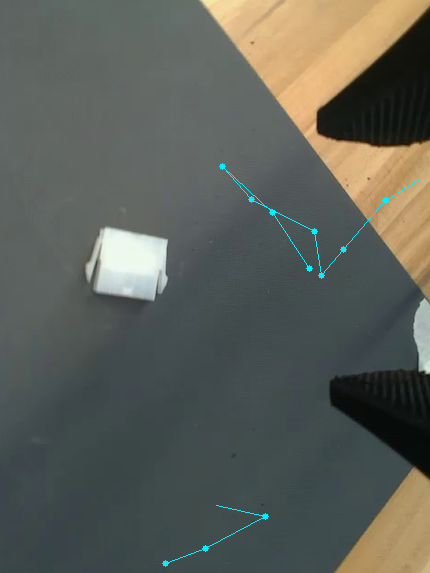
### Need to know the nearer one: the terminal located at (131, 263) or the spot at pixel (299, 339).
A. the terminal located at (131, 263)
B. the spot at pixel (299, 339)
A.

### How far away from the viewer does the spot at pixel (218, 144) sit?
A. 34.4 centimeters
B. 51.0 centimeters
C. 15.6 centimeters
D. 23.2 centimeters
D.

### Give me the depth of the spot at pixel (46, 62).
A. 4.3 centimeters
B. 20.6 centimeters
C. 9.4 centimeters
B.

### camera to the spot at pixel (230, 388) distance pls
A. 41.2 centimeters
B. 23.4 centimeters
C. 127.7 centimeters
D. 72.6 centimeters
B.

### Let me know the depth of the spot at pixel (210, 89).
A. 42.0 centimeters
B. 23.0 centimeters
B.

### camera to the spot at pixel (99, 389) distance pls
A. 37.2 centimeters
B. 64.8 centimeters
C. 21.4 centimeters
C.

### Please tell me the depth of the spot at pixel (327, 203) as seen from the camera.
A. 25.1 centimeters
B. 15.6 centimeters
A.

